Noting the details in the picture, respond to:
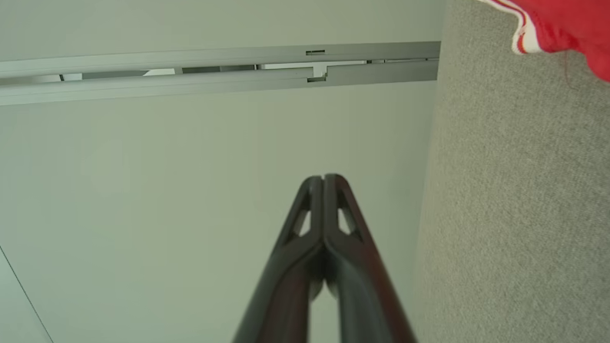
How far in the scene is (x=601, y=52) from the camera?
12.1 centimetres

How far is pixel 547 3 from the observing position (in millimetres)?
133

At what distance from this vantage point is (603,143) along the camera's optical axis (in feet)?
0.526

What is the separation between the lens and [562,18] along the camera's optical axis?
0.130 metres

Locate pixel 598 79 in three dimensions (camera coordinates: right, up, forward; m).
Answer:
(0.129, 0.040, 0.160)

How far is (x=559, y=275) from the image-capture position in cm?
19.5

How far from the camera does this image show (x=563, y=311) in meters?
0.194

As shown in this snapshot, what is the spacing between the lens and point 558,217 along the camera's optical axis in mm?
192

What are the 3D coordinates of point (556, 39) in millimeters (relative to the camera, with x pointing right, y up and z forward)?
(99, 52, 144)

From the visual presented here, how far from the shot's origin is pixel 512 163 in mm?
228

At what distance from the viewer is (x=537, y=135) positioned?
0.203m

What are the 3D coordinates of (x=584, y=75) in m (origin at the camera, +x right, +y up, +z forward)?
(0.128, 0.044, 0.167)
